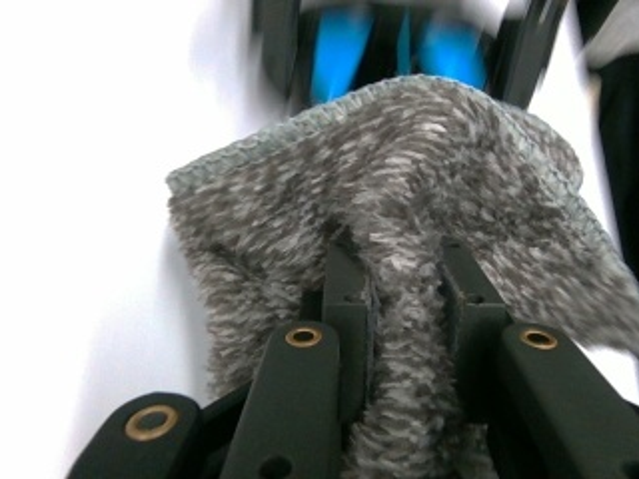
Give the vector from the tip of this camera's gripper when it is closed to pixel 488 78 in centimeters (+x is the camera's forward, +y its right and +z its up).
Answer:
(2.9, 3.7, 6.2)

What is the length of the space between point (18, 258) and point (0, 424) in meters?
0.05

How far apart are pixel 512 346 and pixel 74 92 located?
160mm

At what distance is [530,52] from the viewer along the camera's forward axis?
12.4 cm

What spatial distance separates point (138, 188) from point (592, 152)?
0.551ft

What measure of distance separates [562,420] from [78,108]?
16.6 cm

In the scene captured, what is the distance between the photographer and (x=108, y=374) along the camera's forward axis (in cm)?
13.4

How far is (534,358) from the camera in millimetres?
62

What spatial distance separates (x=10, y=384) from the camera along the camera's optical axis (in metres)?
0.13

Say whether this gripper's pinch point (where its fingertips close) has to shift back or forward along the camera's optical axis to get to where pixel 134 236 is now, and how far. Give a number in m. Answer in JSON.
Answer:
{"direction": "forward", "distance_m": 0.032}

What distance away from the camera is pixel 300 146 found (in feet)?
0.30

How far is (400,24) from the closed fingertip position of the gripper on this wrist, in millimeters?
84

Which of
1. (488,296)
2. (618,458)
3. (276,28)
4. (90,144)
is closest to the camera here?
(618,458)

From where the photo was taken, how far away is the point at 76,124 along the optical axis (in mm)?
153

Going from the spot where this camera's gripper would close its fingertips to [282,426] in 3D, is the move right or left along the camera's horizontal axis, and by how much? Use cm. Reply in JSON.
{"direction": "left", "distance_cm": 2.4}

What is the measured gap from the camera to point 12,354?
0.13m

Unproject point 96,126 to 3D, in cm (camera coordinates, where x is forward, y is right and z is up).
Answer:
(15.3, -7.5, 3.8)

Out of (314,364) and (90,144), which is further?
(90,144)

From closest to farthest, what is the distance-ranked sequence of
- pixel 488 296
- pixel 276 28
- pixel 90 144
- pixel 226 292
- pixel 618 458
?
pixel 618 458 < pixel 488 296 < pixel 226 292 < pixel 276 28 < pixel 90 144

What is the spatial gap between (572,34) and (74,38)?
194 mm

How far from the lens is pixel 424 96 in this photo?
8.9 centimetres

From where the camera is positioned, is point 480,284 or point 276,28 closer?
point 480,284

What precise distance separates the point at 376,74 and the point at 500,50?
0.04 metres

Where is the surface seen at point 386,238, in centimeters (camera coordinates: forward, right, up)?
(8.4, 1.3, 0.0)

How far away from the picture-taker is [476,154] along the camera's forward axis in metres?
0.09

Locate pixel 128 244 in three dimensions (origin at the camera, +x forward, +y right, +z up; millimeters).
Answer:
(144, -61, -2)
